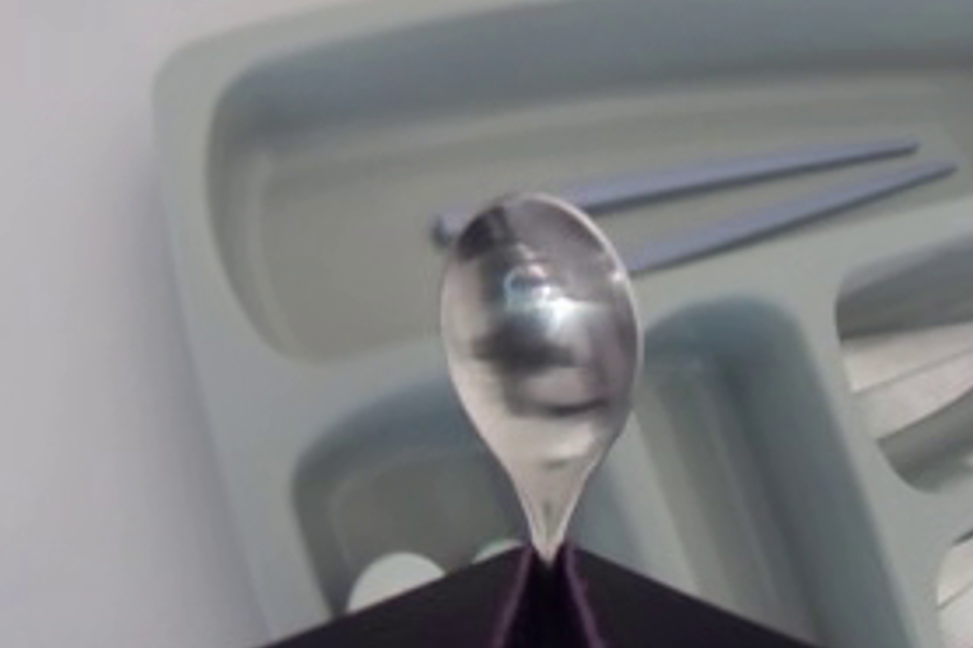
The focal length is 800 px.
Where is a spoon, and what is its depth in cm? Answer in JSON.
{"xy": [537, 295], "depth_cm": 9.7}
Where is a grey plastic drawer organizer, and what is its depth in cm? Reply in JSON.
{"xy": [358, 117], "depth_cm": 18.9}
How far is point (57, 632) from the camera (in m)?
0.141
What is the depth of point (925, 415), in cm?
22.2
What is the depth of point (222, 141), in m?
0.164
